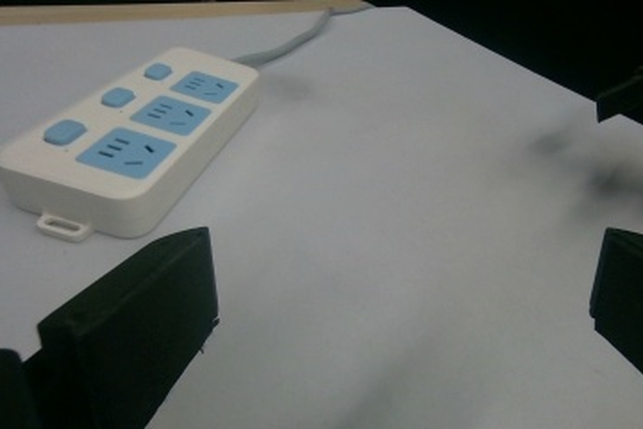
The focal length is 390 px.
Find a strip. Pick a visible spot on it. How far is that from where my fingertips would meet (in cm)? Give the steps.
Where the fingertips would meet: pixel (401, 240), depth: about 11.4 cm
Strip: pixel (133, 138), depth: about 20.3 cm
Forward = object depth - fingertip depth = 20.3 - 11.4 = 8.9 cm
Right of the fingertips: about -13.4 cm
Down from the fingertips: about -4.8 cm
Distance = sqrt(forward^2 + right^2 + down^2) = sqrt(8.9^2 + (-13.4)^2 + (-4.8)^2) = 16.8 cm
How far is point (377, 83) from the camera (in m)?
0.400
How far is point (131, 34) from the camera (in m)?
0.347
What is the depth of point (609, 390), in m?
0.203
